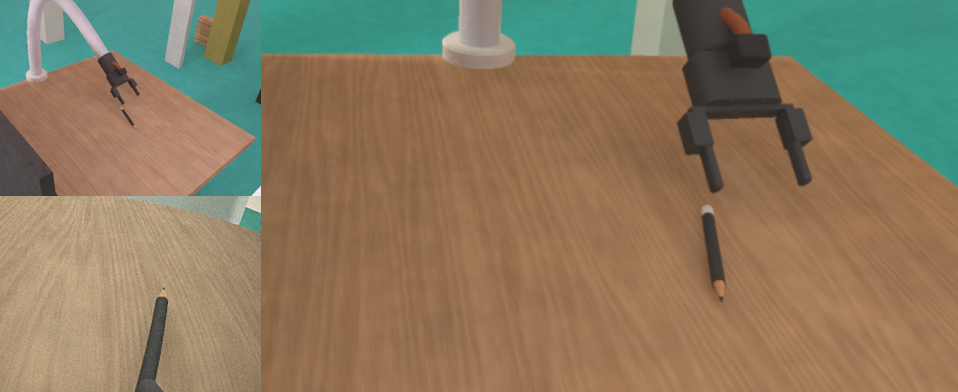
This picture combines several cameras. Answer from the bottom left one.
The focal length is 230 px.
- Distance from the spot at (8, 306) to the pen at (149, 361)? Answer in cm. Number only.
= 11.2
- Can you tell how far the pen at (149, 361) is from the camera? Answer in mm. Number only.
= 143
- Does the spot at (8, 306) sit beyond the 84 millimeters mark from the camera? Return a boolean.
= True
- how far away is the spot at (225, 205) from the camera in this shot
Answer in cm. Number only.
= 62.3
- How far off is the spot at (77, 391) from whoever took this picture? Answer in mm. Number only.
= 125
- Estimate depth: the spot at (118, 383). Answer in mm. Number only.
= 137
